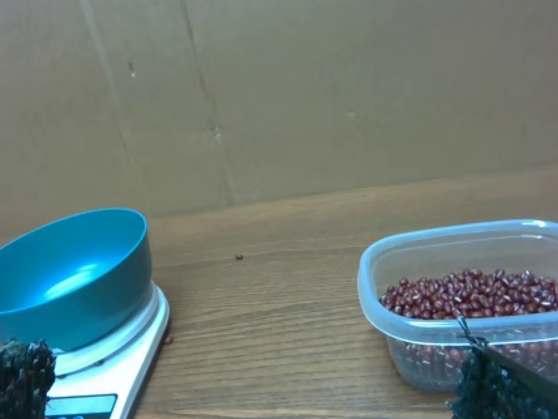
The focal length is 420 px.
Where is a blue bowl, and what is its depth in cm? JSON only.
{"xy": [88, 247], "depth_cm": 45.7}
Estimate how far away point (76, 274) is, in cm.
45.4
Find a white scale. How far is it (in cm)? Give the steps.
Location: (102, 371)
Endpoints: (56, 349), (143, 384)
Size in the image = √((143 − 56)² + (384 − 349)²) = 94 px
Real size ≈ 7.7 cm
Depth = focal length × real size / size in the image = 420 × 7.7 / 94 = 34.4 cm
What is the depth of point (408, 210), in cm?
52.6
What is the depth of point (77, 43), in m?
0.593
